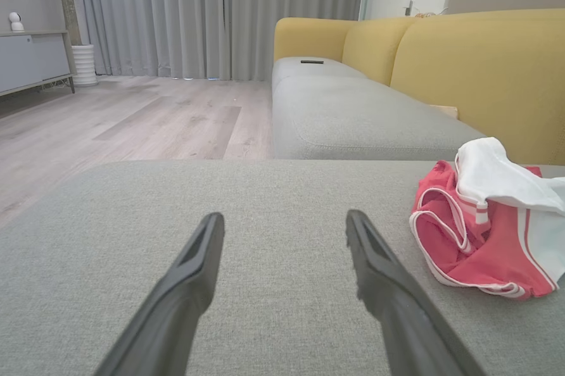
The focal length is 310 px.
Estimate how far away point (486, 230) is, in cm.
26.6
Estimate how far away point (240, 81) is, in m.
3.64
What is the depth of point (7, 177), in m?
1.22
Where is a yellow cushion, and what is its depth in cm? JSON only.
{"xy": [374, 35], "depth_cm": 194.2}
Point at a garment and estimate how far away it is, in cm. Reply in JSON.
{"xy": [503, 233], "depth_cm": 26.7}
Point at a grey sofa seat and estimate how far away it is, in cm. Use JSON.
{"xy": [0, 344], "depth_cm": 21.0}
